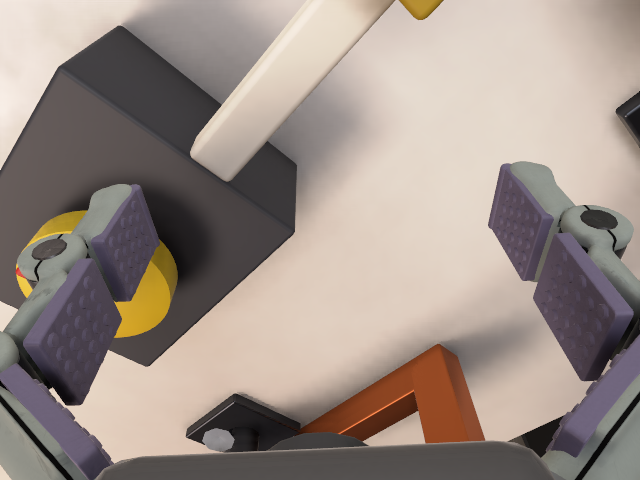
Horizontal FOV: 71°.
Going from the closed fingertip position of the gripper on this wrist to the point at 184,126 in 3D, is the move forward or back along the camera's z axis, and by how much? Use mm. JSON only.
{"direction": "forward", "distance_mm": 33}

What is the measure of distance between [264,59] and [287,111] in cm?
1.4

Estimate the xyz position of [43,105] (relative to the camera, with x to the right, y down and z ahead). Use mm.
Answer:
(-92, -45, 149)

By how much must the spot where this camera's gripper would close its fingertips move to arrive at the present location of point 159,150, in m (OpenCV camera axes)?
(-0.058, -0.021, 0.020)

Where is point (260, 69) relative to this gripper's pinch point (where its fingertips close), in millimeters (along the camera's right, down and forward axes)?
(-15, -30, -30)

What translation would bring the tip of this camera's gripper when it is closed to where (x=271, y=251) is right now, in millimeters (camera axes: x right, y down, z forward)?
(-21, 16, 50)

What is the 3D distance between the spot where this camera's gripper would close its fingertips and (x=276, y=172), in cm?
7.3

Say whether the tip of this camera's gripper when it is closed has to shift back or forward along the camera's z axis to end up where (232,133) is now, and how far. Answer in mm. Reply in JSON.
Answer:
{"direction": "back", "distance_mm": 21}

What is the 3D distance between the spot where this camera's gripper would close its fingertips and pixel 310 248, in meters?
0.128

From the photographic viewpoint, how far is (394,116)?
21.7 cm

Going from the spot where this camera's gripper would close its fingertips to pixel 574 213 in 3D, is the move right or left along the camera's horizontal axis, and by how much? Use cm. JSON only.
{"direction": "right", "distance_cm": 6.1}

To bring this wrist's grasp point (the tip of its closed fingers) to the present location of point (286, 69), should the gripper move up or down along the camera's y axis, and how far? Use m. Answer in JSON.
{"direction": "up", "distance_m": 0.030}

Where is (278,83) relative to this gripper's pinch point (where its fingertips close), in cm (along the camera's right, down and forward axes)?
(-1.1, -2.7, -2.9)

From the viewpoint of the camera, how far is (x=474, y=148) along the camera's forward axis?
22.9 cm

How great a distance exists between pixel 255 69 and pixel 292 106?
0.041ft

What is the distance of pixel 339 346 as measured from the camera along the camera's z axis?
32.2cm

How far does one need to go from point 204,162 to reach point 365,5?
0.057 metres

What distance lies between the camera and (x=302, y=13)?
10.3cm

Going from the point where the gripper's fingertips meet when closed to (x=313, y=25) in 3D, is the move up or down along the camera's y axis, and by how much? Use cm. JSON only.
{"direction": "up", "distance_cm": 3.8}

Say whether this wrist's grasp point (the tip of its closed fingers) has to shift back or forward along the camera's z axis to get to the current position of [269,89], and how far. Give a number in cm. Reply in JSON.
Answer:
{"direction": "back", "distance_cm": 2.8}
